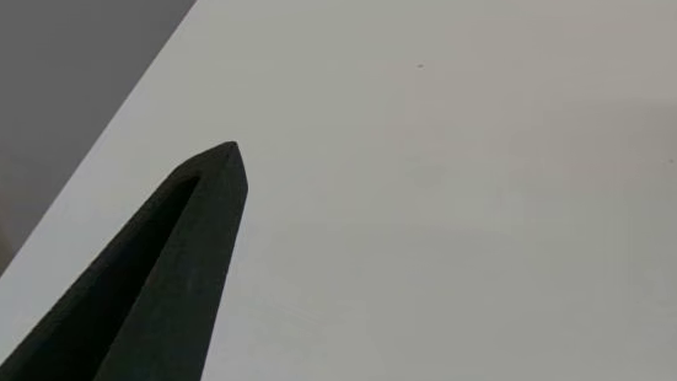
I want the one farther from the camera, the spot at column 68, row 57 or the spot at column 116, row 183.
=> The spot at column 68, row 57 is the more distant one.
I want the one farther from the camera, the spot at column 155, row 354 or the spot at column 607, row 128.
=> The spot at column 607, row 128 is the more distant one.
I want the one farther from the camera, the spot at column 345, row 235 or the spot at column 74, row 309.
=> The spot at column 345, row 235 is the more distant one.
